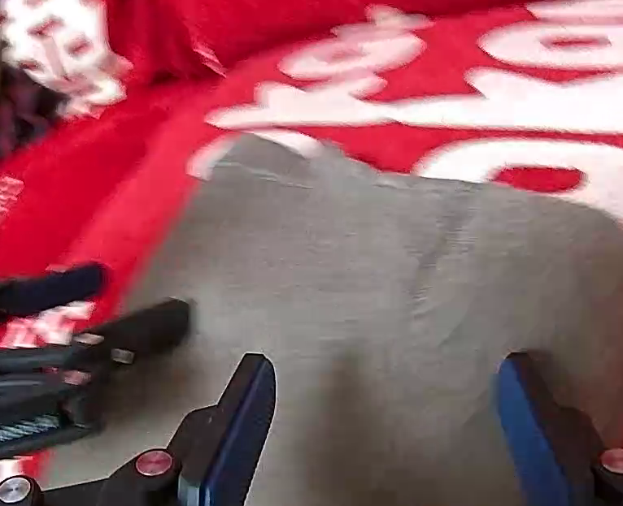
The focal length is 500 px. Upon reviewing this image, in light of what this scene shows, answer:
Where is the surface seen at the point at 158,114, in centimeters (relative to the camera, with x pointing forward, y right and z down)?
(56.9, -18.8, -16.3)

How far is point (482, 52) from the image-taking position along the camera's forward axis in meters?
0.30

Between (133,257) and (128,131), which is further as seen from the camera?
(128,131)

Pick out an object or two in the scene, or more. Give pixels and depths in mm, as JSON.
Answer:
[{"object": "garment", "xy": [381, 335], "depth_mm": 161}]

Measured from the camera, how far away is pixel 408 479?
129 mm

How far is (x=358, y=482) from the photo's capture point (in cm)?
13.5

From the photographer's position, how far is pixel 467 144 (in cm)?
24.8

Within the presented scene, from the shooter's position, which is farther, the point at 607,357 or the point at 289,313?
the point at 289,313

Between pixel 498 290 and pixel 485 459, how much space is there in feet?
0.18

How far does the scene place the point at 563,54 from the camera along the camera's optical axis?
265 millimetres

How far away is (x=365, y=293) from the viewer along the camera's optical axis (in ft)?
0.57

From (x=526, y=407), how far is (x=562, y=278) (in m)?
0.06

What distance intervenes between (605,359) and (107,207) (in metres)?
0.41

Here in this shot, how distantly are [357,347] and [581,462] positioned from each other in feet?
0.31

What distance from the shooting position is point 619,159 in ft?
0.64

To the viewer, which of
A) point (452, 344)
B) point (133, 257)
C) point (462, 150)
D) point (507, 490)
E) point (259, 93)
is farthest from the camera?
point (259, 93)

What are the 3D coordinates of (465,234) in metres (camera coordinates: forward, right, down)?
(0.169, 0.053, -0.006)

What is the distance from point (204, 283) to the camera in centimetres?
21.9
